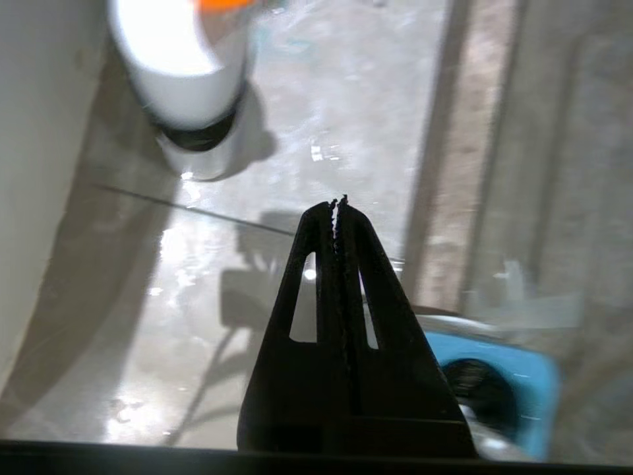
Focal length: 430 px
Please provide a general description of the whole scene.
A black gripper with two closed, tapering fingers points over a shiny, greyish floor or surface. A white, cylindrical, bottle-like object with an orange part stands at the upper left, and a bright blue object with a dark round area lies at the lower right. Shadows and bright reflections fall across the surface, and a brownish, blurry area runs along the right side.

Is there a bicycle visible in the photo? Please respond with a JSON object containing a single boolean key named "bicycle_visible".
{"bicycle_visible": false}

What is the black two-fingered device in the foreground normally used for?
It is normally used for grasping and holding objects.

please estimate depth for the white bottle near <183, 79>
15.9 centimeters

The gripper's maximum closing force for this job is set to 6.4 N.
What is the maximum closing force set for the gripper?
6.4 N

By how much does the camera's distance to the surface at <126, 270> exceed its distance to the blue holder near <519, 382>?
10.5 centimeters

